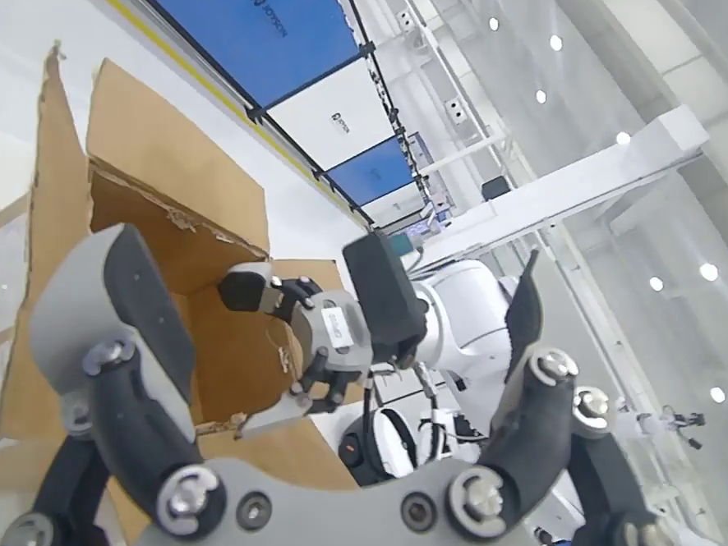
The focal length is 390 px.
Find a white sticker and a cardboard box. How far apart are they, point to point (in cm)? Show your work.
White sticker: pixel (337, 324), depth: about 31.3 cm
Cardboard box: pixel (150, 171), depth: about 40.5 cm
Gap across the image: about 23.9 cm
Depth gap = 40.5 - 31.3 = 9.2 cm
Straight-line distance = sqrt(gap across the image^2 + depth gap^2) = sqrt(23.9^2 + 9.2^2) = 25.6 cm
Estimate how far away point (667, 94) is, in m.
5.593
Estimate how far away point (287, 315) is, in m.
0.341
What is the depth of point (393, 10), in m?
6.918
